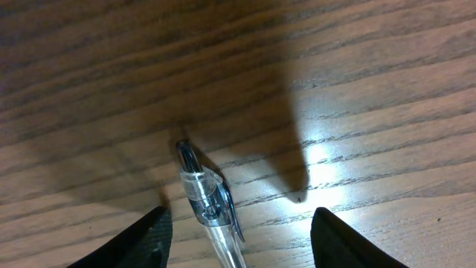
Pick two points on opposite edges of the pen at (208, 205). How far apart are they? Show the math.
Physical size ≈ 1.5 cm
Opposite edges: (194, 212), (231, 196)
Size in pixels = √((231 - 194)² + (212 - 196)²) = 40 px
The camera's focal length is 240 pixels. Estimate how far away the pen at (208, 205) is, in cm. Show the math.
Depth = focal length × physical size / size in pixels = 240 × 1.5 / 40 = 9.0 cm
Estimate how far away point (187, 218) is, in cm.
10.0
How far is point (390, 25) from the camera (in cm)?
7.1
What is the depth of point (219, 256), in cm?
11.0
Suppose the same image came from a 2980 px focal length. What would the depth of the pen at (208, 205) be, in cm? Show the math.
Depth = focal length × physical size / size in pixels = 2980 × 1.5 / 40 = 111.8 cm
